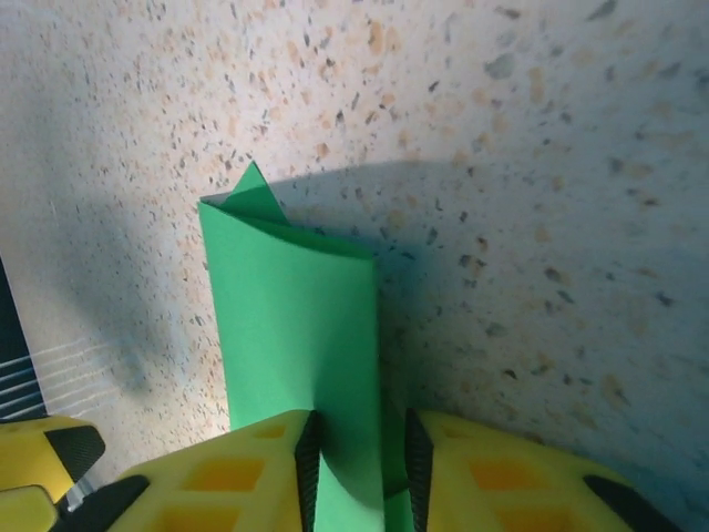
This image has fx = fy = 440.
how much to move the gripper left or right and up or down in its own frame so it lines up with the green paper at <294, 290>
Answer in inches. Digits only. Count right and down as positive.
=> [-0.6, -1.0]
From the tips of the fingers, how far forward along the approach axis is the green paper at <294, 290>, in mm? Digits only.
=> 18
